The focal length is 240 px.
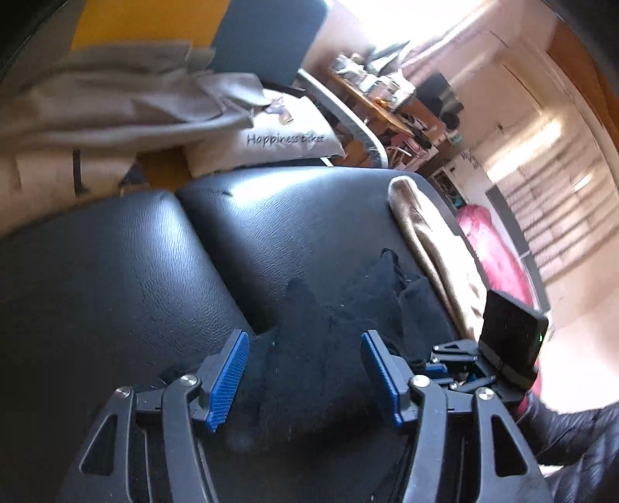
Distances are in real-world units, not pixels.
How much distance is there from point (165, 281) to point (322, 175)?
0.252 m

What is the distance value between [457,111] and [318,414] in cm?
295.7

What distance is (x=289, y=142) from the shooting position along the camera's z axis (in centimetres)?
54.4

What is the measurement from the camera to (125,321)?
11.6cm

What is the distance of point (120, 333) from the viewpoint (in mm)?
111

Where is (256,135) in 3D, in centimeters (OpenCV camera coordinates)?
(-10.5, -29.8, 46.3)

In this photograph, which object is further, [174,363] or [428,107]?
[428,107]

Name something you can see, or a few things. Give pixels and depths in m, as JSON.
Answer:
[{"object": "black leather seat", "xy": [116, 271], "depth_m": 0.124}, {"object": "cushioned seat", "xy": [155, 271], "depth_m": 0.142}]

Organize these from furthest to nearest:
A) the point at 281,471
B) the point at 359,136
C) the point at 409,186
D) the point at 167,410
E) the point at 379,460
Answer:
1. the point at 359,136
2. the point at 409,186
3. the point at 379,460
4. the point at 281,471
5. the point at 167,410

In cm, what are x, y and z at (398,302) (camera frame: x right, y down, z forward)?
(9.8, 3.4, 23.3)

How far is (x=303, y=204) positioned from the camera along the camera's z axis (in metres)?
0.260

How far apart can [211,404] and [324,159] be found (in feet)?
2.600

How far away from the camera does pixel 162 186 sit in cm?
36.6

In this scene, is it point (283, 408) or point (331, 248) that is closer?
point (283, 408)

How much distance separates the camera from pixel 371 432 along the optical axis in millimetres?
149

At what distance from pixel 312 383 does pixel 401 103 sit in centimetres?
158.7

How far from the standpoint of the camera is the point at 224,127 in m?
0.370

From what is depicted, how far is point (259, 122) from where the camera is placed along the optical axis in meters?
0.462
